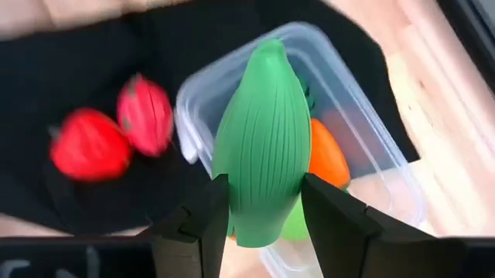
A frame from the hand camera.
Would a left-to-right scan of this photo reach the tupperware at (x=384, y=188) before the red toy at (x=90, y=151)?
no
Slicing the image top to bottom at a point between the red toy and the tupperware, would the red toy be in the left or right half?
left
